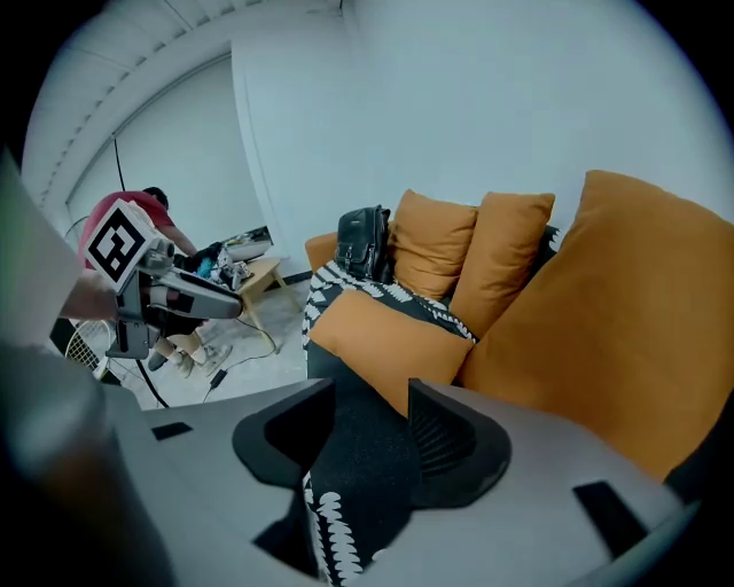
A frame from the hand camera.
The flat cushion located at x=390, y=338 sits 325 millimetres from the camera.
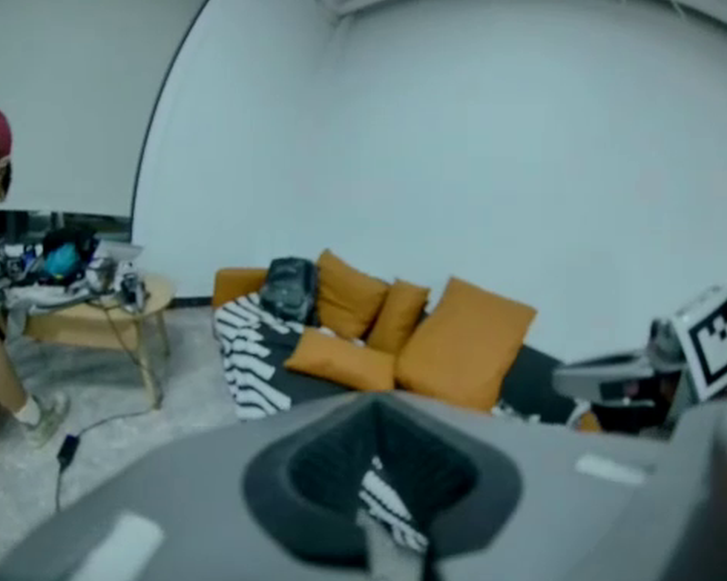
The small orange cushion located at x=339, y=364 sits 722 millimetres from the camera.
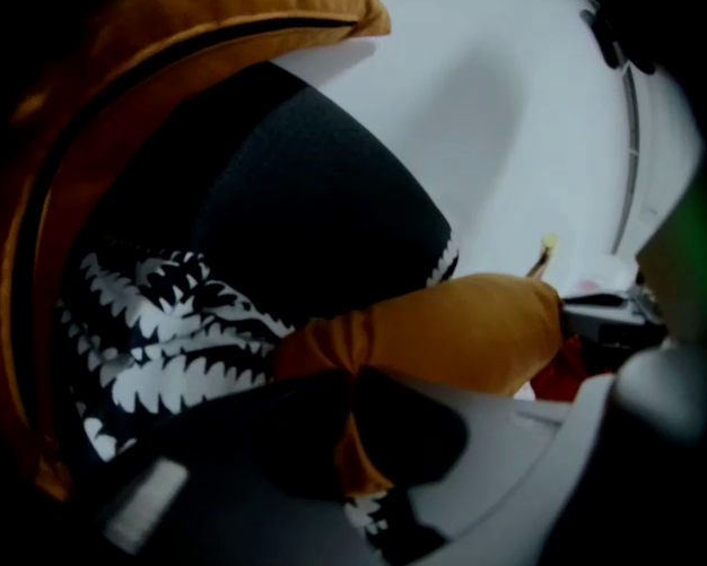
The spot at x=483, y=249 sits 363 millimetres from the camera.
